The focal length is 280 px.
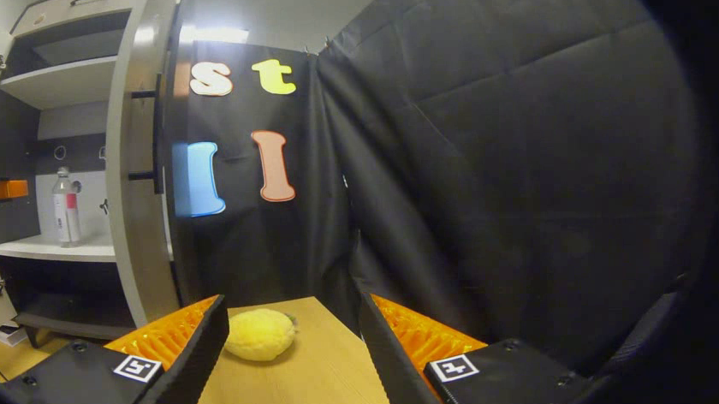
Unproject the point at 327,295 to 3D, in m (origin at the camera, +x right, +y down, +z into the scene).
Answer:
(-0.118, 0.453, 1.096)

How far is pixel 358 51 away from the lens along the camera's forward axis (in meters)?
1.03

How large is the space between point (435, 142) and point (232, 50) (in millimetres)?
1067

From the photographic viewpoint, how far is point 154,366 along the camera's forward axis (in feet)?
0.18

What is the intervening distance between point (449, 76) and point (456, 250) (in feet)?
1.82

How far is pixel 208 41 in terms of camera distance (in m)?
0.95

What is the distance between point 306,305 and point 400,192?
0.57 meters

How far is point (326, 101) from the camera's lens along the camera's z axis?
1.25 metres

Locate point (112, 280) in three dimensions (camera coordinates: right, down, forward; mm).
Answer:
(-676, 281, 509)

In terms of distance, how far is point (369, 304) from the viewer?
5.56 inches

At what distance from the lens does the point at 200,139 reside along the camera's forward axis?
2.662 ft

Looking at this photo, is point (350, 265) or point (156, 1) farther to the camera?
point (350, 265)

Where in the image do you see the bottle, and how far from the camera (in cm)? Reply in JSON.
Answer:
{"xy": [66, 208], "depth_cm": 33.6}

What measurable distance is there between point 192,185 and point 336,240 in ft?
2.05

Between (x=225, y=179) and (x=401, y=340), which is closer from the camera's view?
(x=401, y=340)

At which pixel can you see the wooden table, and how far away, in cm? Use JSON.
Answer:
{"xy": [294, 391], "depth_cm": 43.3}

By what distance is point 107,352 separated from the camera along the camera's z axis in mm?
50

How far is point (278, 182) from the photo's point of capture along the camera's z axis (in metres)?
0.97

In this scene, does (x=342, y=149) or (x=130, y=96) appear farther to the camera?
(x=342, y=149)
